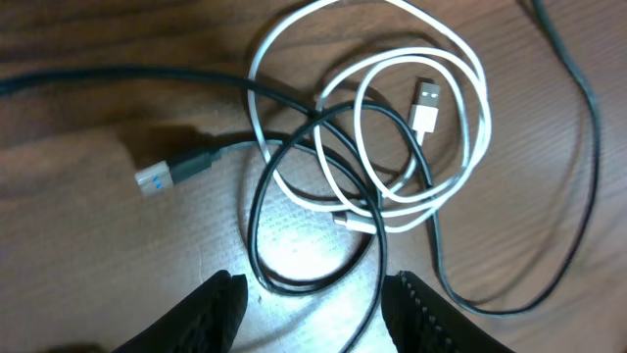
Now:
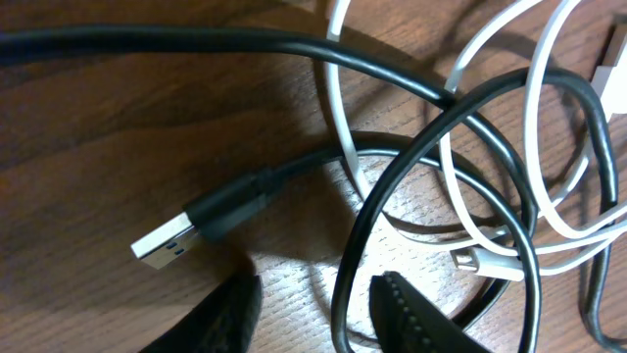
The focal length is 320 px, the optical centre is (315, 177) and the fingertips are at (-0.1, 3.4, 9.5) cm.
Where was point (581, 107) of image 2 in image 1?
[399, 125]
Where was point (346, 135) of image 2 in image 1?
[258, 130]
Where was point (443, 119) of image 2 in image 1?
[307, 124]
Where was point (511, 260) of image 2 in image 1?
[369, 220]
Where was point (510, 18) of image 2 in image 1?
[350, 73]
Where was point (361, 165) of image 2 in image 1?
[269, 149]
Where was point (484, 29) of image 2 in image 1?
[335, 78]
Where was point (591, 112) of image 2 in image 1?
[403, 128]
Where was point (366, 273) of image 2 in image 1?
[276, 225]
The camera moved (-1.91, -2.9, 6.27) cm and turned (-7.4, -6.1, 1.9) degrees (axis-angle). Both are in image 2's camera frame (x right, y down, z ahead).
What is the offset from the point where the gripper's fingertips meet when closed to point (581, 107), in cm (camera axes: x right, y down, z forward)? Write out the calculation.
Same point in image 1: (399, 125)
Lens distortion: small
Corrected for the turn = (399, 125) rotated by (7.4, 6.1, -1.9) degrees = (437, 75)
Shift in x = 437 − 581 = -144 px
Pixels from centre = 437 − 315 = 122 px
Depth = (focal length × move right − pixels from centre × move ahead) ÷ shift = (320 × (-1.91) − 122 × 6.27) ÷ (-144) = (-611.2 − 764.94) ÷ (-144) = -1376.14 ÷ (-144) = 9.6 cm
Right of the camera = (x − centre x) × depth ÷ focal length = (581 − 315) × 9.6 ÷ 320 = 8.0 cm
Down from the camera = (y − centre y) × depth ÷ focal length = (107 − 177) × 9.6 ÷ 320 = -2.1 cm
From the fingertips = (right, down, depth) − fingertips = (8.0, -2.1, 9.6) − (-0.1, 3.4, 9.5) = (8.1, -5.5, 0.1) cm
If I closed now, would that point be between the fingertips? no
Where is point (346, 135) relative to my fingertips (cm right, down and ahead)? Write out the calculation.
Same point in image 1: (258, 130)
Lens distortion: small
Corrected for the turn = (258, 130) rotated by (7.4, 6.1, -1.9) degrees = (289, 89)
Shift in x = 289 − 346 = -57 px
Pixels from centre = 289 − 315 = -26 px
Depth = (focal length × move right − pixels from centre × move ahead) ÷ shift = (320 × (-1.91) − (-26) × 6.27) ÷ (-57) = (-611.2 − (-163.02)) ÷ (-57) = -448.18 ÷ (-57) = 7.9 cm
Right of the camera = (x − centre x) × depth ÷ focal length = (346 − 315) × 7.9 ÷ 320 = 0.8 cm
Down from the camera = (y − centre y) × depth ÷ focal length = (135 − 177) × 7.9 ÷ 320 = -1.0 cm
From the fingertips = (right, down, depth) − fingertips = (0.8, -1.0, 7.9) − (-0.1, 3.4, 9.5) = (0.9, -4.4, -1.6) cm
If I closed now, would that point be between the fingertips? no
